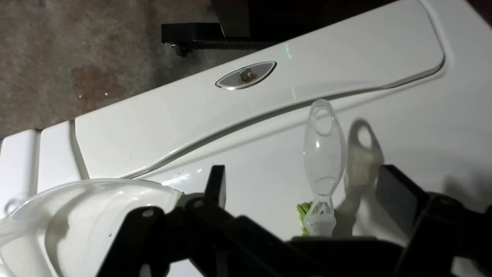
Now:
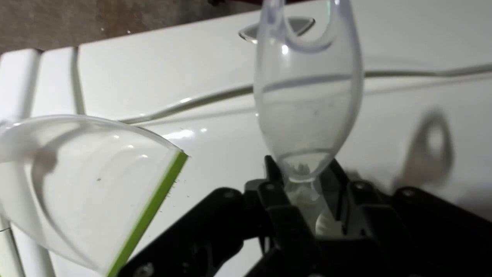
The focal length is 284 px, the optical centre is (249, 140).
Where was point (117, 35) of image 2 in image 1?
[96, 99]
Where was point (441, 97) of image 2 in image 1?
[391, 105]
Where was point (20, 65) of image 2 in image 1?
[22, 147]
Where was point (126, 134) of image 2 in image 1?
[130, 188]
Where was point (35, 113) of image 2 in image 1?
[41, 189]
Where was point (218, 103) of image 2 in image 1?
[207, 145]
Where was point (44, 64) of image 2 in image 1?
[42, 140]
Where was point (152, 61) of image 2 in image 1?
[143, 120]
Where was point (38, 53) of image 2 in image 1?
[37, 132]
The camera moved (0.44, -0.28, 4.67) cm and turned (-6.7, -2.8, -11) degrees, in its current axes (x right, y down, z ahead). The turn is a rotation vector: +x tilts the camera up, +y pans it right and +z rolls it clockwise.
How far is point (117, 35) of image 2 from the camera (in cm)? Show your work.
Same point in image 1: (96, 99)
Lens distortion: small
Without the rotation = (96, 99) rotated by (6.7, 2.8, 11) degrees = (123, 38)
Disparity in x = 123 - 117 = 6 px, too small to triangulate
Depth: about 127.8 cm
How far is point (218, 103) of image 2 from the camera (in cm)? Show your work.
Same point in image 1: (207, 145)
Lens distortion: small
Without the rotation = (207, 145) rotated by (6.7, 2.8, 11) degrees = (224, 105)
Disparity in x = 224 - 218 = 6 px, too small to triangulate
Depth: about 35.5 cm
